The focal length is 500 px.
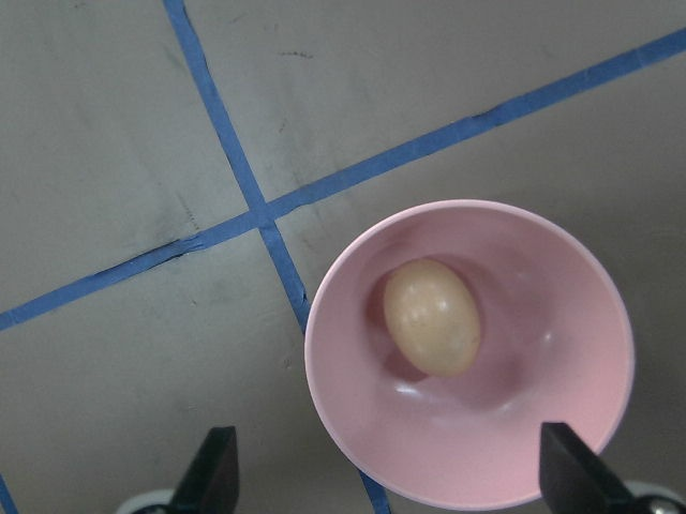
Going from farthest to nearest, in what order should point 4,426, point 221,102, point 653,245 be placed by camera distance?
point 4,426, point 221,102, point 653,245

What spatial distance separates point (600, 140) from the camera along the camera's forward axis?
0.789 ft

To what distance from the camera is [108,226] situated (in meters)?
0.287

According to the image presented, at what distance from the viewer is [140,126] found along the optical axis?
0.906 feet

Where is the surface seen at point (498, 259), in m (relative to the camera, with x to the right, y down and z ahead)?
(0.074, 0.002, 0.242)

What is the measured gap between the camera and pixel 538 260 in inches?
8.79

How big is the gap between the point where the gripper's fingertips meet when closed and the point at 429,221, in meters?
0.097

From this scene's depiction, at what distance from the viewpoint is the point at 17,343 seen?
306 millimetres

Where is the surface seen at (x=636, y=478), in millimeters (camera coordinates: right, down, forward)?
(151, 116, 258)

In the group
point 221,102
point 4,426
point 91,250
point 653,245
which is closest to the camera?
point 653,245

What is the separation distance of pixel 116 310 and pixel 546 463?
24.7cm

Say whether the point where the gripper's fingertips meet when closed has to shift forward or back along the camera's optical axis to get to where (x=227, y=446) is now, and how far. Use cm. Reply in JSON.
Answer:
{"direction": "back", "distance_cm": 2.6}

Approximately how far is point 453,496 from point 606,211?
154 millimetres

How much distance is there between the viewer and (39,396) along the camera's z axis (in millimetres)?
308

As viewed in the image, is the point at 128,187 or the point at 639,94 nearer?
the point at 639,94

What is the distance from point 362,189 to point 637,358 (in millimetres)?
164

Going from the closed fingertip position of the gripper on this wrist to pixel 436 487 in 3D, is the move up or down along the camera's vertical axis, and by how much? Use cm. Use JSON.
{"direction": "down", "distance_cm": 4.7}

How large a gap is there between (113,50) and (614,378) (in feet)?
0.982

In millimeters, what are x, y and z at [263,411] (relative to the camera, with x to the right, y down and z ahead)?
(-49, 90, 287)

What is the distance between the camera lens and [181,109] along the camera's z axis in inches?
10.69

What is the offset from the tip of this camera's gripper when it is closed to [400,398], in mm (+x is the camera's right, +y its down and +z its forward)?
(16, 16, 99)

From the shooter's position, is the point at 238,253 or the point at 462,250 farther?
the point at 238,253

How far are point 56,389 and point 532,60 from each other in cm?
33.0

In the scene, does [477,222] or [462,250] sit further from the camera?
[462,250]

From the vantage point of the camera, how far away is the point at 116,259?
0.289 meters

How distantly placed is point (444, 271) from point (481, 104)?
0.086 meters

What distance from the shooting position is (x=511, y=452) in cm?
23.1
